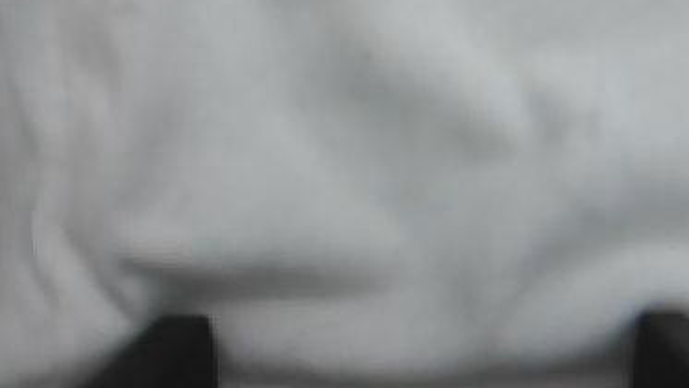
how to center the jaws on the T-shirt located at column 429, row 71? left or right, up or down, how much
Reply in plain English. Answer: Needs 0.1 cm to the left and 4.0 cm up to point at the T-shirt located at column 429, row 71.
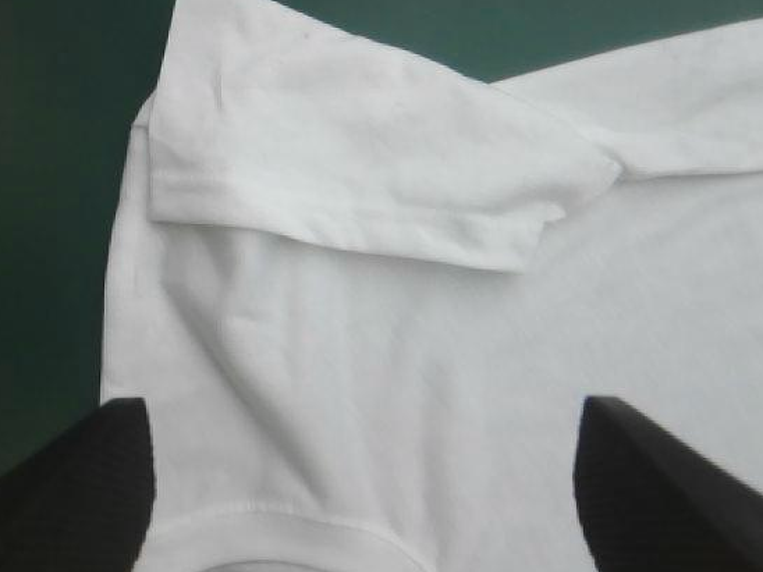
how to center the jaws on the collar located at column 301, row 549? left or right, up or down, how much
Reply in plain English. Answer: Needs 2.6 cm to the left and 14.1 cm down to point at the collar located at column 301, row 549.
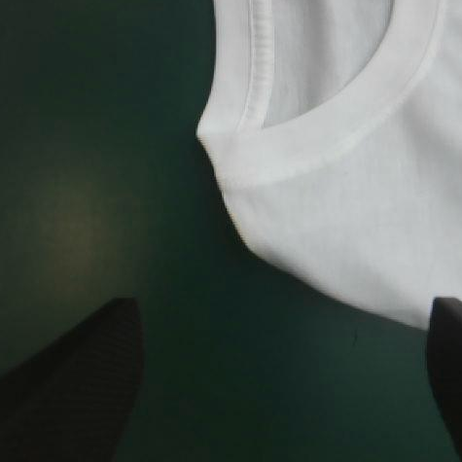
how to center the jaws on the collar located at column 346, row 123? left or right, up or down, how much
Reply in plain English. Answer: Needs 2.8 cm to the right and 2.9 cm up to point at the collar located at column 346, row 123.
